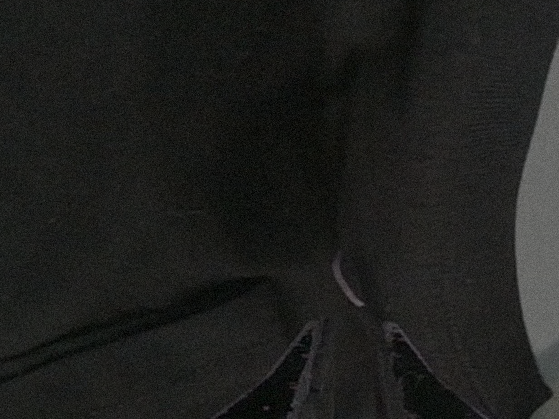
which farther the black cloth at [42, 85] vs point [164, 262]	point [164, 262]
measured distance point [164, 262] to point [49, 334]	36 mm
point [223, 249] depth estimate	159 mm
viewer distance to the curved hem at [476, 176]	146 mm
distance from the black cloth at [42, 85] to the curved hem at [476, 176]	87 mm
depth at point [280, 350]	176 mm
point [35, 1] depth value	131 mm
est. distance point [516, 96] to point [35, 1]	91 mm
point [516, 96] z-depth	139 mm
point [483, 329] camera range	173 mm
